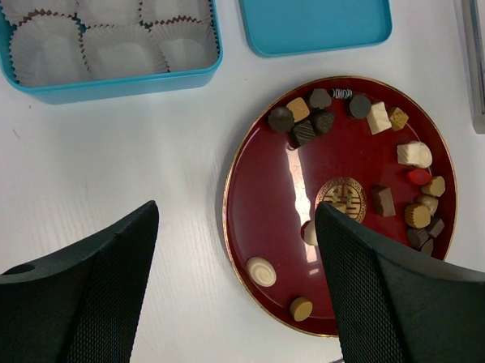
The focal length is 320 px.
**Starting from the centre of the picture, which direction leads toward the gold emblem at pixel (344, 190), left or right?**
right

**If the gripper is at the image centre, which way, left or right, must it move in the image to reach the gold emblem?**
right

